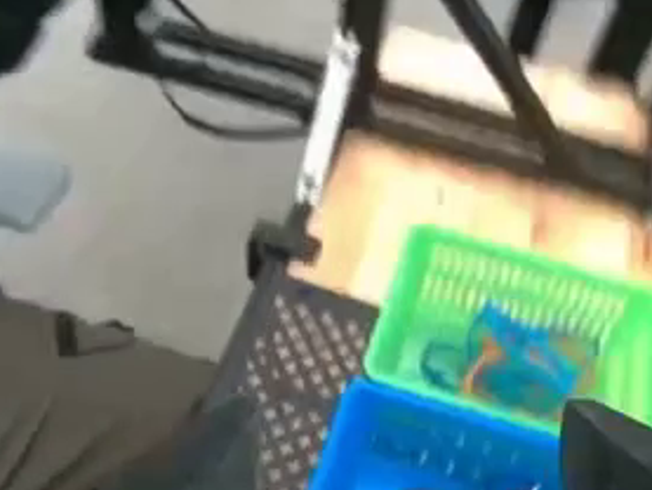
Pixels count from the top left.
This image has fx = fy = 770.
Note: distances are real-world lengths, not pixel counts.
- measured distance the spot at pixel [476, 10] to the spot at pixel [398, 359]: 34.0 centimetres
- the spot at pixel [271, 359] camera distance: 47.1 centimetres
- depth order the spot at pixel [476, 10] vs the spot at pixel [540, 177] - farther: the spot at pixel [540, 177]
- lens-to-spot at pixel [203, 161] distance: 177.8 centimetres
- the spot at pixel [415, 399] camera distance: 37.0 centimetres
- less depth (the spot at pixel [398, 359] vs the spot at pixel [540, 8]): the spot at pixel [398, 359]
